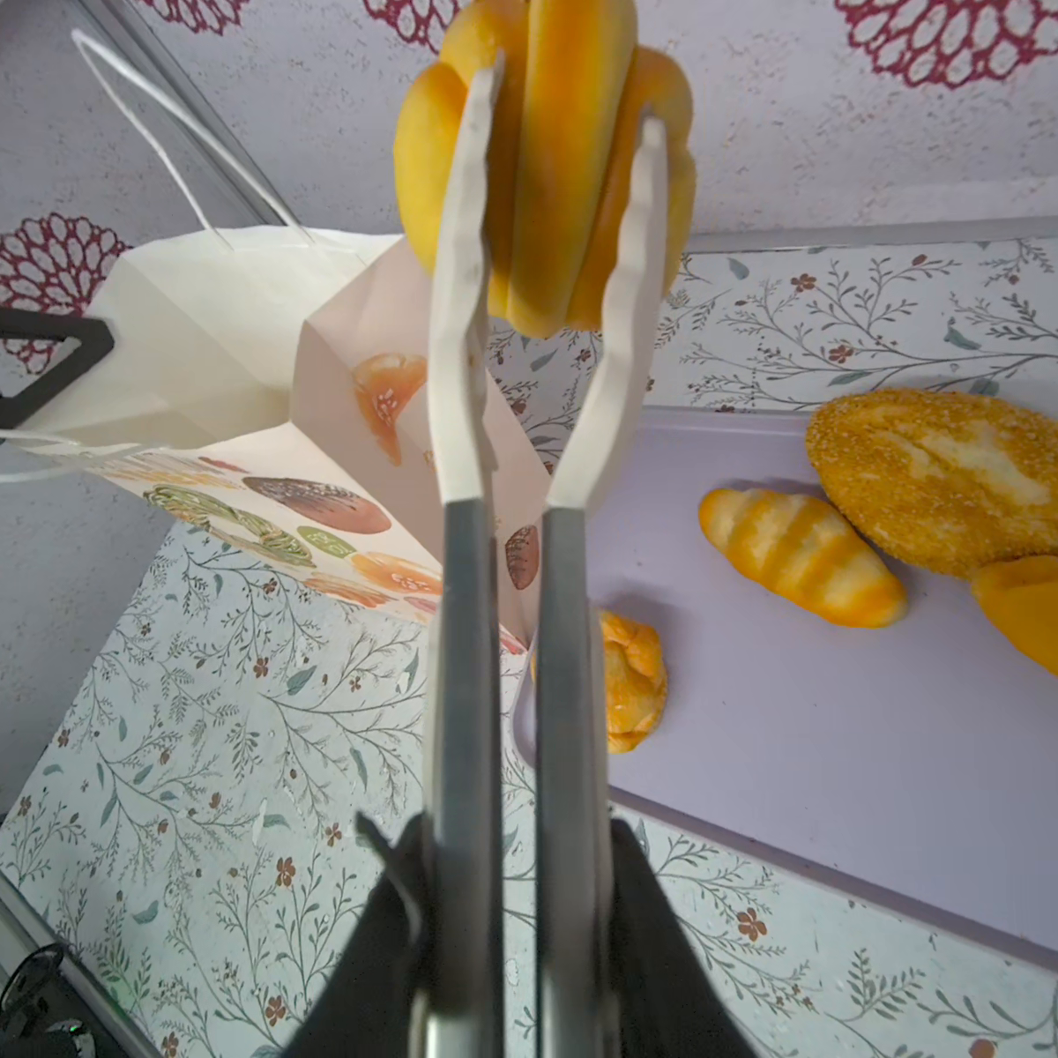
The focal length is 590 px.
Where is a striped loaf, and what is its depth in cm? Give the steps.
Position in the image: (803, 554)
Edge pixels: (780, 596), (832, 506)
Size in pixels = √((832 − 780)² + (596 − 506)²) = 104 px
Physical size ≈ 6.1 cm
Distance = focal length × physical size ÷ size in pixels = 590 × 6.1 ÷ 104 = 34.6 cm
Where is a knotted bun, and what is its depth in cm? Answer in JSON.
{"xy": [634, 681], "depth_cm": 35.4}
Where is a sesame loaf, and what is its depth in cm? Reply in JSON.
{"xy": [982, 481], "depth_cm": 31.2}
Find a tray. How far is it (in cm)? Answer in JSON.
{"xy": [964, 805], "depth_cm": 30.6}
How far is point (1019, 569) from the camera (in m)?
0.29
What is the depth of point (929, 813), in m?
0.31
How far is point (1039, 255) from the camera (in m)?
0.42
